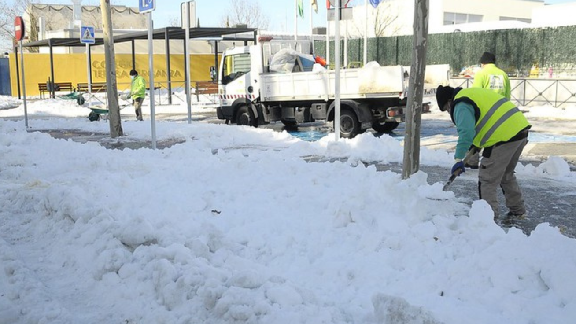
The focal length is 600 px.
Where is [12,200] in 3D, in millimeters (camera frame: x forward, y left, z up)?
(7234, 3275, -465)

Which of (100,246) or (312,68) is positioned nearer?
(100,246)

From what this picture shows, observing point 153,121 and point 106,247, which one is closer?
point 106,247

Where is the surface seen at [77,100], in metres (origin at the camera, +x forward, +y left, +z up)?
(28.86, 10.00, 2.94)

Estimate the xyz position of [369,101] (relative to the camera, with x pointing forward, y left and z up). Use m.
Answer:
(14.84, -2.01, 1.48)

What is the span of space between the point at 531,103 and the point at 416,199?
2146 centimetres

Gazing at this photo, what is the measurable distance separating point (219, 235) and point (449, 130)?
1242cm

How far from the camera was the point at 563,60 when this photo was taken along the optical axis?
27.0 metres

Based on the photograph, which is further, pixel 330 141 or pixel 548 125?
pixel 548 125

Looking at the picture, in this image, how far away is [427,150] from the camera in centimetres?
1136

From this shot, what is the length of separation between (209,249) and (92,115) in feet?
50.6

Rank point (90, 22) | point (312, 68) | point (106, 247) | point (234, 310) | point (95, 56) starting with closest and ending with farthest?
point (234, 310) → point (106, 247) → point (312, 68) → point (95, 56) → point (90, 22)

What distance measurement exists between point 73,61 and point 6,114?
1774 centimetres

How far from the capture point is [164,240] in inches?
205

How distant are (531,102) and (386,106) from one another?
13.0m

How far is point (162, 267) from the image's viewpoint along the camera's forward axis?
15.0ft

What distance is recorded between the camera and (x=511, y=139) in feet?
20.9

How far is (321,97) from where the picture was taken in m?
15.7

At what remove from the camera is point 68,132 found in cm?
1657

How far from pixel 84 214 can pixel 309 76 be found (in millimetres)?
10503

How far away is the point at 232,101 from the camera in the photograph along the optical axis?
17.8 m

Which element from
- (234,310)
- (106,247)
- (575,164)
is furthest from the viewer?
(575,164)

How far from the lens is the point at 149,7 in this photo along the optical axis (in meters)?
10.5
